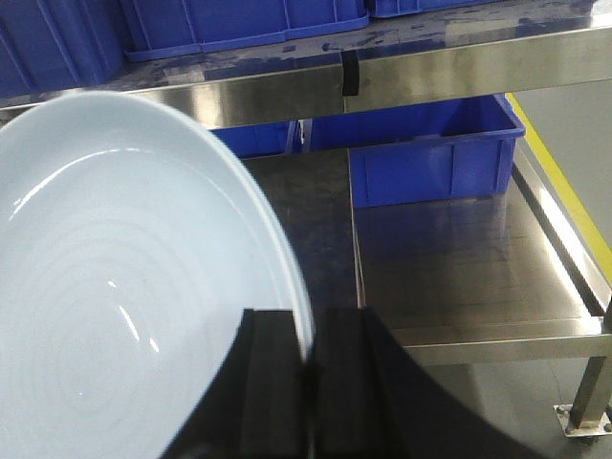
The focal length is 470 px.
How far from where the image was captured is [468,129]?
4.268ft

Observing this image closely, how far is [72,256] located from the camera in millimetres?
180

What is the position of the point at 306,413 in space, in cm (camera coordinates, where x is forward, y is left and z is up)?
(8.4, 0.0, -3.6)

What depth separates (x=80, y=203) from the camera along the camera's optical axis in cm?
17.7

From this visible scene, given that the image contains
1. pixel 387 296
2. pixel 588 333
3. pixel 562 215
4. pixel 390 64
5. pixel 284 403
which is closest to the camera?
pixel 284 403

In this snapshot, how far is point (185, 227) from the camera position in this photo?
17.2 cm

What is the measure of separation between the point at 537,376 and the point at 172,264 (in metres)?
1.21

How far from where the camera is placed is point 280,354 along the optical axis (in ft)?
0.32

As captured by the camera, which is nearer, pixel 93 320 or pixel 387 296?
pixel 93 320

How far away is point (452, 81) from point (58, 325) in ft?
1.50

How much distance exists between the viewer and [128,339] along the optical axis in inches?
6.99

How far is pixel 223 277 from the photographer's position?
160mm

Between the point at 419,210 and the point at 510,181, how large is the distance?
9.07 inches

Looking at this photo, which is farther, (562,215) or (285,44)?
(562,215)

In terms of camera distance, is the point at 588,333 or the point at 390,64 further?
the point at 588,333

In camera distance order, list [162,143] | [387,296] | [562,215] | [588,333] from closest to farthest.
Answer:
1. [162,143]
2. [588,333]
3. [387,296]
4. [562,215]

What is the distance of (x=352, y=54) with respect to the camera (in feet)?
1.77

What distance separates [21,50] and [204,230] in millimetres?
552

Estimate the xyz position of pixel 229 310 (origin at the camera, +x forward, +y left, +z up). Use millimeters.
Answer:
(154, 25, -32)

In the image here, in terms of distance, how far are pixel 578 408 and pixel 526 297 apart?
28.1 centimetres

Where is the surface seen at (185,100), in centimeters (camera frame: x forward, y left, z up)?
(56.3, 14.3, 12.8)

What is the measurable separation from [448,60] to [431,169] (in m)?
0.61

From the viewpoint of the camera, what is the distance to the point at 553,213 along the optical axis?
103.5 cm
